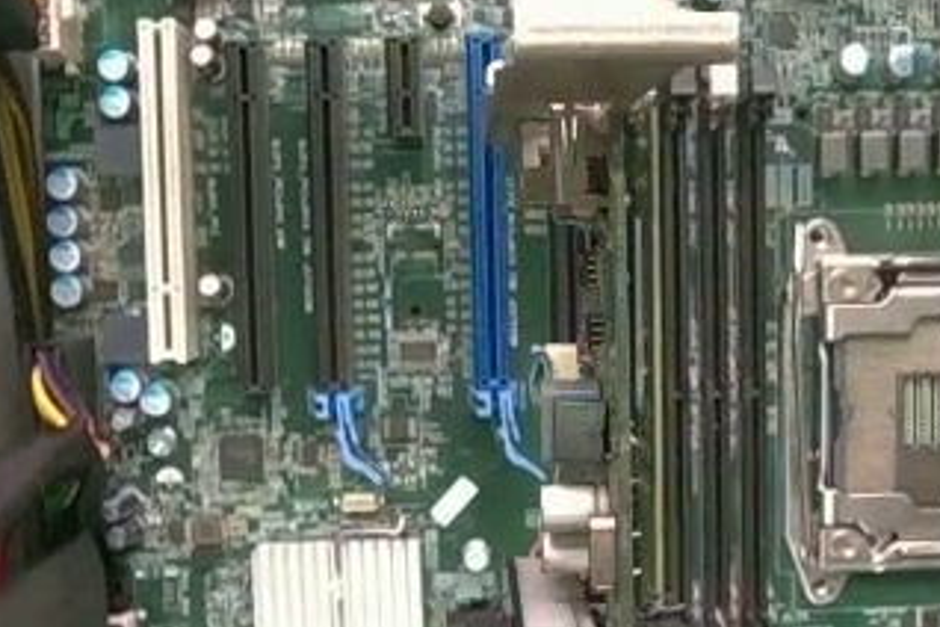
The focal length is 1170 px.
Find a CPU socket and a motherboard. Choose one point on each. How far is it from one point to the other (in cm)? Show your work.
CPU socket: at (929, 356), depth ≈ 30.3 cm
Motherboard: at (908, 436), depth ≈ 30.5 cm
Difference across the image ≈ 2.2 cm
Depth difference = 30.5 − 30.3 = 0.2 cm
Straight-line distance = √(difference across the image² + depth difference²) = √(2.2² + 0.2²) = 2.2 cm
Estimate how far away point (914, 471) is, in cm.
30.5
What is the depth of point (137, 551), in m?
0.305
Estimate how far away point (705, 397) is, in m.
0.302
